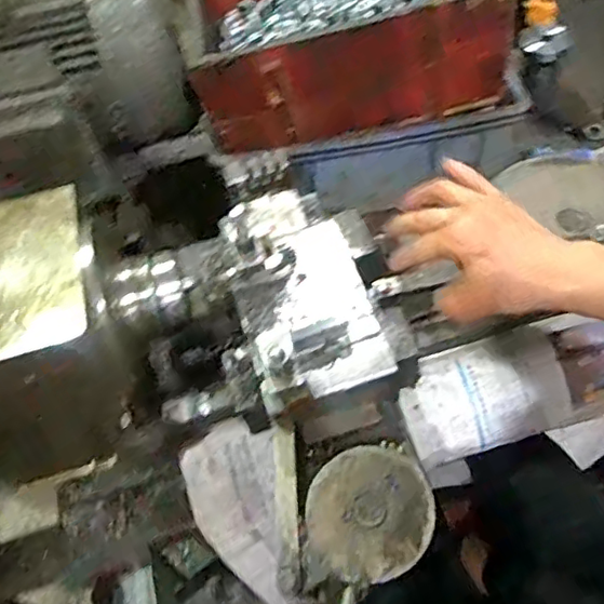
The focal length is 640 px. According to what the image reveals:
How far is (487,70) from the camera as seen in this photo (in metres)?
0.754

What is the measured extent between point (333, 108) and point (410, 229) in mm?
349

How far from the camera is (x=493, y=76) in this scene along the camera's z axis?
760mm

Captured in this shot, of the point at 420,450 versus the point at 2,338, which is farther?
the point at 420,450

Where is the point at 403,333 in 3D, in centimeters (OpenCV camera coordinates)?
(9.9, 3.1, 62.6)

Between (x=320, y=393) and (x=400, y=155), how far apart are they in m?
0.420

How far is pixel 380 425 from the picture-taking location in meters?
0.554

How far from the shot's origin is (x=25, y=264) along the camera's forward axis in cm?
52.6

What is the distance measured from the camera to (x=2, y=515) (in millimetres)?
695

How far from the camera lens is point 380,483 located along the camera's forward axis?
514 mm

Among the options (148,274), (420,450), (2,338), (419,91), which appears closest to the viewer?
(2,338)

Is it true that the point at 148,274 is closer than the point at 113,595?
Yes

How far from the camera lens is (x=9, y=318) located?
49.9 cm

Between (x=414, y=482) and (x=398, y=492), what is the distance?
15 mm

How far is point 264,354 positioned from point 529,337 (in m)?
0.346

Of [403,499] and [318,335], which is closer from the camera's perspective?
[403,499]

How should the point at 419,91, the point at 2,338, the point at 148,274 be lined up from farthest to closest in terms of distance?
1. the point at 419,91
2. the point at 148,274
3. the point at 2,338

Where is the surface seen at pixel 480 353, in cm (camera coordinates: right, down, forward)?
(19.8, 5.7, 70.7)

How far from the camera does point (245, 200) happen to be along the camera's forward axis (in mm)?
700

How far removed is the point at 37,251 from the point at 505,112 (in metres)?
0.573

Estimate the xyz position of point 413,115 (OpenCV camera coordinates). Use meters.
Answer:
(0.140, -0.234, 0.798)

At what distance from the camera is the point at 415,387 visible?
709mm

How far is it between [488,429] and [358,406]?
21.5cm
